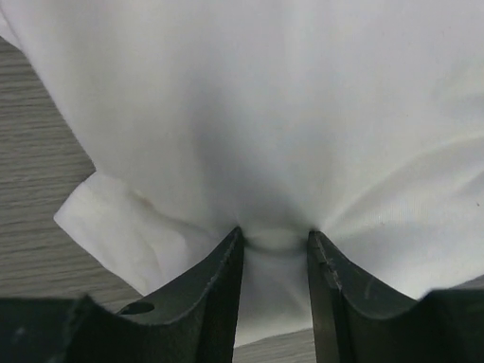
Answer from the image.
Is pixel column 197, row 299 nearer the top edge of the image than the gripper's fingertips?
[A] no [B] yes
A
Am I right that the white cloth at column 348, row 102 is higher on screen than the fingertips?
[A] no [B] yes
B
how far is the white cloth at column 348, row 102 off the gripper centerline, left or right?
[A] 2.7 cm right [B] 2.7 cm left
A
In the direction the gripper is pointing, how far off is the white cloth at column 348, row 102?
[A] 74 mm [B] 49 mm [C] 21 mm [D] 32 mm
D
